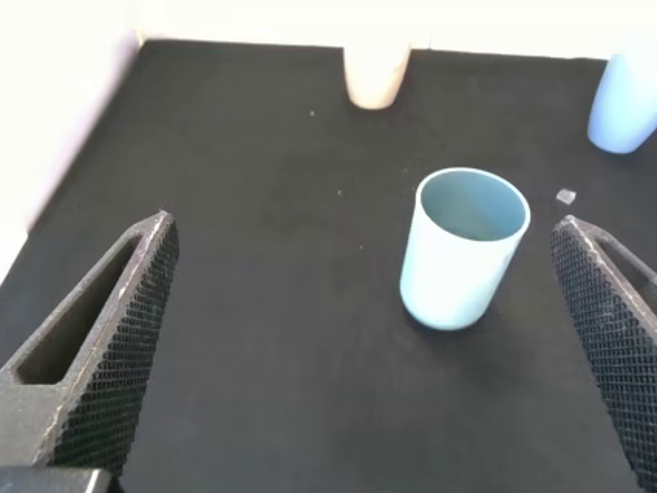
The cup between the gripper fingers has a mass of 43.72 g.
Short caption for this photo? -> Gripper reaching towards a cup
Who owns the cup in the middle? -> Can't tell from the photo
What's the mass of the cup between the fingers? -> The cup between the fingers has a mass of 43.72 g.
What depth does the camera see the surface at (187, 326) at in metres? Leave out the unit. -> 0.363
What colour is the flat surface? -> Dark grey, nearly black
